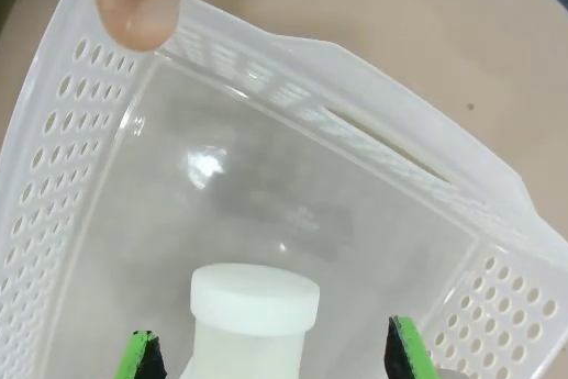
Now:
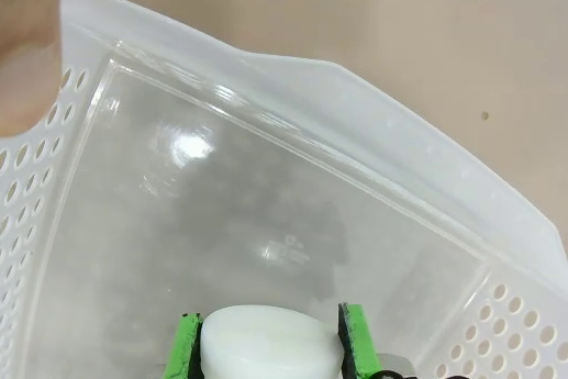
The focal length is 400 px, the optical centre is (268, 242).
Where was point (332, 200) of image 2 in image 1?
[342, 179]
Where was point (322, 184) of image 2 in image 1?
[333, 165]
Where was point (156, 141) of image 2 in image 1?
[186, 128]
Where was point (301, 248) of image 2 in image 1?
[316, 224]
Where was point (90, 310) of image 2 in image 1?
[119, 290]
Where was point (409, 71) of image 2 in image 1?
[404, 65]
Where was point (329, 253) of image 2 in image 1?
[341, 228]
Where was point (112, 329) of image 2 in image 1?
[140, 308]
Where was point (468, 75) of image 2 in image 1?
[455, 67]
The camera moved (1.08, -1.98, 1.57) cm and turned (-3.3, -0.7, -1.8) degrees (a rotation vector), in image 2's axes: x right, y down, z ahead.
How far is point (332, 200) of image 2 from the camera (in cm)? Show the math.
In image 1: (342, 179)
Lens distortion: small
Without the rotation = (342, 179) rotated by (3.3, 0.7, 1.8) degrees = (350, 157)
Shift in y = 157 - 200 = -43 px
Pixels from centre = 157 - 242 = -85 px
Depth = (focal length * move down - pixels from centre * move ahead) / shift = (400 * (-1.98) - (-85) * 1.57) / (-43) = (-792 - (-133.45)) / (-43) = -658.55 / (-43) = 15.3 cm
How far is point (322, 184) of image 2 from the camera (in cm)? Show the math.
In image 1: (333, 165)
Lens distortion: small
Without the rotation = (333, 165) rotated by (3.3, 0.7, 1.8) degrees = (342, 143)
Shift in y = 143 - 184 = -41 px
Pixels from centre = 143 - 242 = -99 px
Depth = (focal length * move down - pixels from centre * move ahead) / shift = (400 * (-1.98) - (-99) * 1.57) / (-41) = (-792 - (-155.43)) / (-41) = -636.57 / (-41) = 15.5 cm
